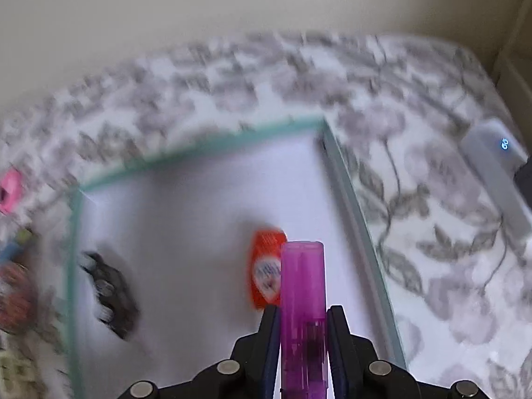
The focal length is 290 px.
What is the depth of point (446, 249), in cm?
20.2
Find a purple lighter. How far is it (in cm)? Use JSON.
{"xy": [304, 274], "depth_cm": 12.3}
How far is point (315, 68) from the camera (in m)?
0.280
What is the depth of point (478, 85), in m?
0.278
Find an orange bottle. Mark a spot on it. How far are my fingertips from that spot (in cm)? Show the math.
Where the fingertips would meet: at (302, 316), depth ≈ 12.9 cm
Orange bottle: at (265, 266), depth ≈ 17.7 cm
Forward = object depth - fingertip depth = 17.7 - 12.9 = 4.8 cm
Right of the fingertips ≈ -2.3 cm
Down from the fingertips ≈ -1.9 cm
Total distance = sqrt(forward^2 + right^2 + down^2) = sqrt(4.8^2 + (-2.3)^2 + (-1.9)^2) = 5.7 cm
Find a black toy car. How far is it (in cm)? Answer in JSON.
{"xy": [120, 312], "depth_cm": 16.1}
